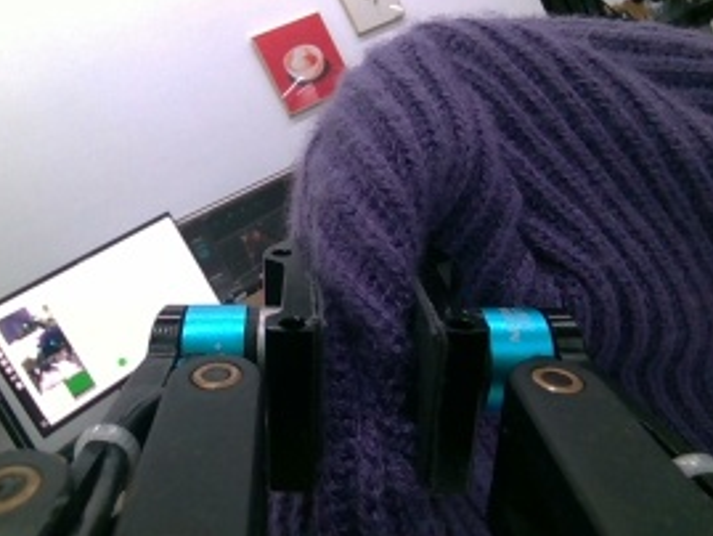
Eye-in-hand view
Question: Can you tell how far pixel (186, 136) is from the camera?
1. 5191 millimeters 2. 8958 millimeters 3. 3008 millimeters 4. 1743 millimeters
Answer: 3

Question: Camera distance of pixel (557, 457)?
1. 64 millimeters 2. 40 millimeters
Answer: 1

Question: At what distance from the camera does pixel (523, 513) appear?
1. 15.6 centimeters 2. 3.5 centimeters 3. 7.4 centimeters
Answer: 3

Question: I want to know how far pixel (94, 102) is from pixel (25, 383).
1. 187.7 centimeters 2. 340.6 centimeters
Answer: 1

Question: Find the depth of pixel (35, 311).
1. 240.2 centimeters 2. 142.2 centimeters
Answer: 2

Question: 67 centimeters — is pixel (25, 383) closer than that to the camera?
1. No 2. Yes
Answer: 1

